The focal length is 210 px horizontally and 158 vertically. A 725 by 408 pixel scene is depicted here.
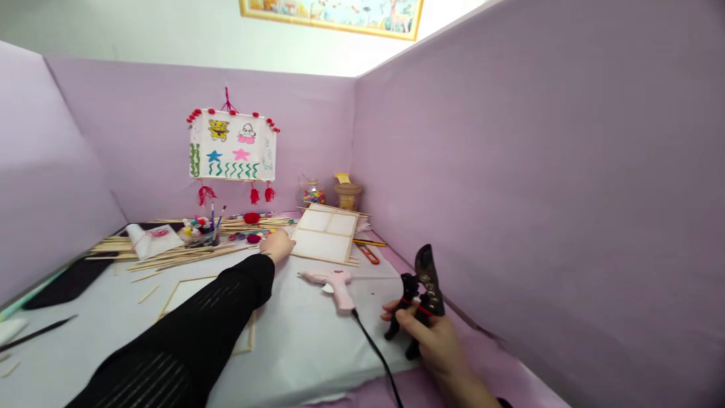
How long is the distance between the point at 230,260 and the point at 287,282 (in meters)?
0.19

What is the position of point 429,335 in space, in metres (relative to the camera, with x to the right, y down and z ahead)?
(0.081, 0.223, 0.306)

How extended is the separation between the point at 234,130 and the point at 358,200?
0.45m

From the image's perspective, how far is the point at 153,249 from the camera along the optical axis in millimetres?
458

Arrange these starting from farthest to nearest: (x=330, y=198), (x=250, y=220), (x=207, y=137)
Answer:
(x=330, y=198) → (x=250, y=220) → (x=207, y=137)

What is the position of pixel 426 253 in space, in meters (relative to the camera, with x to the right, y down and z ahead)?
(0.092, 0.098, 0.345)

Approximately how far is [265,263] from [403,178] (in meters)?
0.37

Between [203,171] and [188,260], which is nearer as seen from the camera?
[203,171]

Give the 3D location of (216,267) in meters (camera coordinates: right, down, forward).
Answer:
(-0.351, 0.207, 0.460)

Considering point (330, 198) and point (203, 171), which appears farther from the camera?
point (330, 198)

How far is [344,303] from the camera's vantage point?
38.7cm

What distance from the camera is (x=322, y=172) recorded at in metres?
0.72

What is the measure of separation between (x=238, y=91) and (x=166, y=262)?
0.66 m

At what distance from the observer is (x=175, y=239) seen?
0.50m

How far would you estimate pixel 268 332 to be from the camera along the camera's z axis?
1.089ft

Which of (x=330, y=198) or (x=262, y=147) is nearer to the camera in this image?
(x=262, y=147)

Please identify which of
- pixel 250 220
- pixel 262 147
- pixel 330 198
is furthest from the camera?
pixel 330 198

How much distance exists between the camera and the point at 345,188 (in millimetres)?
650

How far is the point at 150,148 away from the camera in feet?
1.69

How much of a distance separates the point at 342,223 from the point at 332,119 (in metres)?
0.45

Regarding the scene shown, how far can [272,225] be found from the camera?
653 millimetres

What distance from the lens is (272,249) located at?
1.376 feet

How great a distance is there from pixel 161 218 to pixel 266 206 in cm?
35.2
